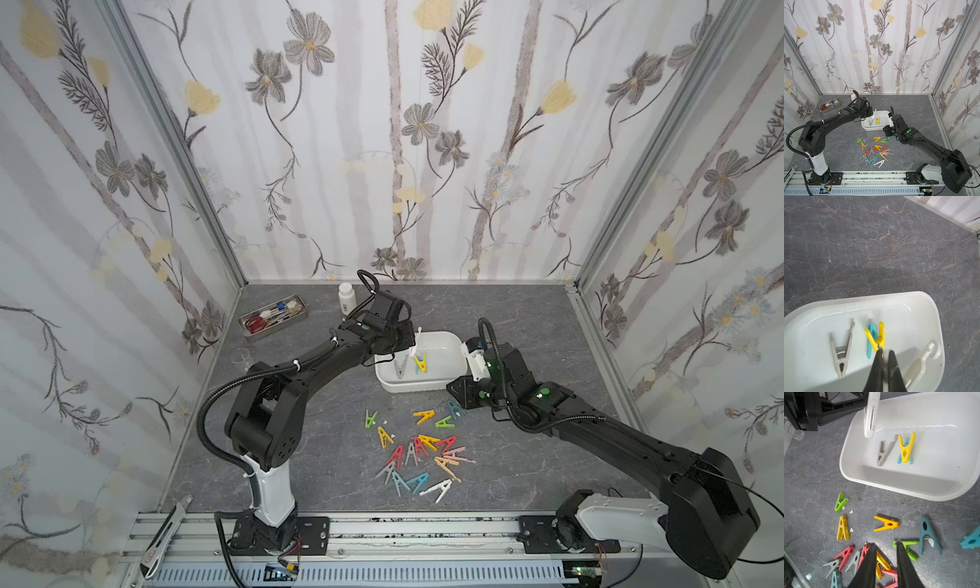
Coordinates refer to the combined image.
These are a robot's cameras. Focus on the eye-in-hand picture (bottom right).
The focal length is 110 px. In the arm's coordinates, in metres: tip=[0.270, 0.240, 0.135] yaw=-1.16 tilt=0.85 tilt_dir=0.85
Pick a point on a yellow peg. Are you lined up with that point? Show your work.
Yellow peg: at (906, 448)
Going straight down, the gripper lands at: (914, 535)
Error right in the image ≈ 0.001 m
Error up in the image ≈ 0.151 m
Image right, in the arm's axes = (cos(yaw), sin(yaw)) = (cos(-1.16), sin(-1.16)) = (0.399, -0.917)
Image up, in the arm's axes = (-sin(yaw), cos(yaw)) = (0.917, 0.399)
Move = error right · image right + error up · image up = 0.001 · (0.399, -0.917) + 0.151 · (0.917, 0.399) = (0.139, 0.059) m
New position = tip + move = (0.270, 0.240) + (0.139, 0.059) = (0.409, 0.299) m
Length of the move = √(0.139² + 0.059²) = 0.151 m
Lined up (within 0.02 m)? 0.151 ≥ 0.02, so no
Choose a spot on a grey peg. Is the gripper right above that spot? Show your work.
Grey peg: at (884, 453)
Going straight down, the gripper lands at: (914, 535)
Error right in the image ≈ -0.052 m
Error up in the image ≈ 0.162 m
Image right, in the arm's axes = (cos(yaw), sin(yaw)) = (cos(-1.16), sin(-1.16)) = (0.399, -0.917)
Image up, in the arm's axes = (-sin(yaw), cos(yaw)) = (0.917, 0.399)
Move = error right · image right + error up · image up = -0.052 · (0.399, -0.917) + 0.162 · (0.917, 0.399) = (0.128, 0.112) m
New position = tip + move = (0.270, 0.240) + (0.128, 0.112) = (0.398, 0.352) m
Length of the move = √(0.128² + 0.112²) = 0.170 m
Lined up (within 0.02 m)? 0.170 ≥ 0.02, so no
